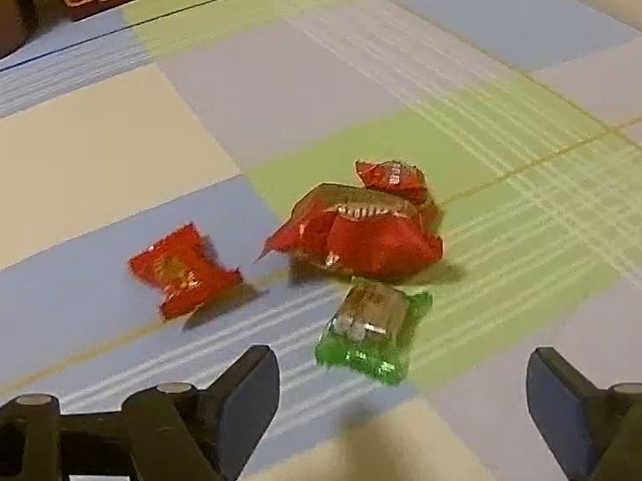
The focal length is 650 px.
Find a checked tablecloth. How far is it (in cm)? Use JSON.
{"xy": [96, 140], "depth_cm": 33.1}
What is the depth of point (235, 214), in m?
0.284
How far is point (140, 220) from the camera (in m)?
0.282
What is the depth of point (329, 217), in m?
0.237
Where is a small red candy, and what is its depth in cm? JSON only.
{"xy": [182, 270], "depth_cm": 23.4}
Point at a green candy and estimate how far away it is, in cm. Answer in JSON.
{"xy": [372, 322], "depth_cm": 21.9}
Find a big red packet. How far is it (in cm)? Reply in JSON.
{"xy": [357, 239], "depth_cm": 23.6}
